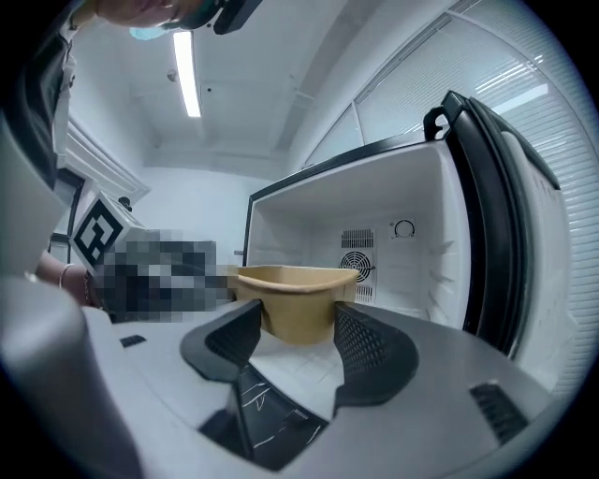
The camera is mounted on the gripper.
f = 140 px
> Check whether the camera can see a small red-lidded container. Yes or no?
No.
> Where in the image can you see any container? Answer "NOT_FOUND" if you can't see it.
(294, 300)
